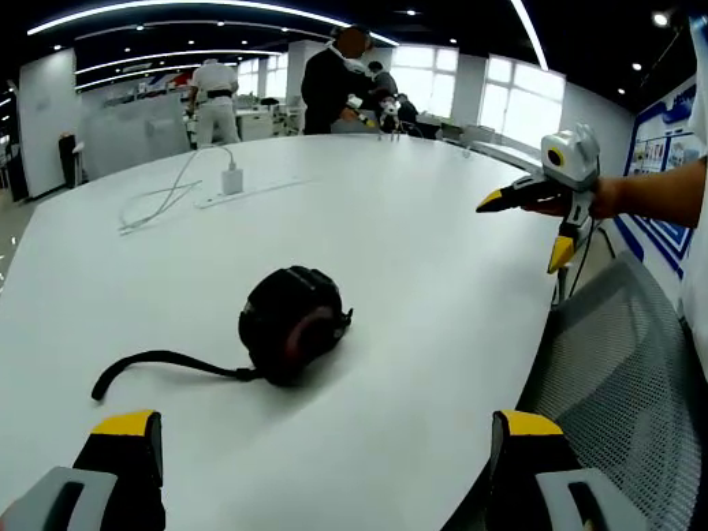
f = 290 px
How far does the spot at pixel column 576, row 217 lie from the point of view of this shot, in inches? about 11.5 in
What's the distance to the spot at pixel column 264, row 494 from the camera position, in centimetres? about 14.2 cm
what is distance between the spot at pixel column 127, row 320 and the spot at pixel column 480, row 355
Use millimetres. about 389 mm
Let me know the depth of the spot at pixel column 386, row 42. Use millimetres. about 4903 mm
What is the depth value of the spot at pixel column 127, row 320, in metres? about 0.245 m
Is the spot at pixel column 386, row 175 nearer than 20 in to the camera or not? nope
